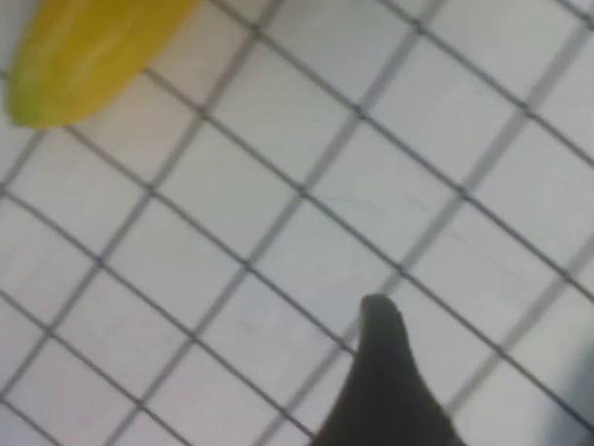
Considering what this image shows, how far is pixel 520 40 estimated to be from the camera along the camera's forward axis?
0.23 m

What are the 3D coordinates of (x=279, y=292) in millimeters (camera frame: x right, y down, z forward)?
(-7, 29, 243)

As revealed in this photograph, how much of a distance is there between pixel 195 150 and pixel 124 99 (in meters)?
0.04

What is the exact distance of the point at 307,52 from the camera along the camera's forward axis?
0.23m

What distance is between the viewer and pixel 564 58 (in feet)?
0.74

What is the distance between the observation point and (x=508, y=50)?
22.8 cm

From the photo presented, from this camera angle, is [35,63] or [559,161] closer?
[35,63]

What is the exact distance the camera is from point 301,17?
232 mm

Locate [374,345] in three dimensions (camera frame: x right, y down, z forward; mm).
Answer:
(13, 20, 96)

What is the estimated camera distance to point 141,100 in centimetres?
24.0

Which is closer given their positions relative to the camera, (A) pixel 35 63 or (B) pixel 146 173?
(A) pixel 35 63

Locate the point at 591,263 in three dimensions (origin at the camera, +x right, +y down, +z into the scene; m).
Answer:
(0.116, 0.016, 0.232)

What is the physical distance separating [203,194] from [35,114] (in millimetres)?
69

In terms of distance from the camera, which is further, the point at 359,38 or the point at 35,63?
the point at 359,38

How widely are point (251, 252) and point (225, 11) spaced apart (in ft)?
0.32

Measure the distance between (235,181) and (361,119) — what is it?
0.06 m

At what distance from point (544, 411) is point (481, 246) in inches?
2.86

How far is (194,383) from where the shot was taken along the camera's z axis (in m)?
0.25

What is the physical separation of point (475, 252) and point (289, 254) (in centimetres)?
7.5

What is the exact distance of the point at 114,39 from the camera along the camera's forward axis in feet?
0.67

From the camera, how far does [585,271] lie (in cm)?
23.3
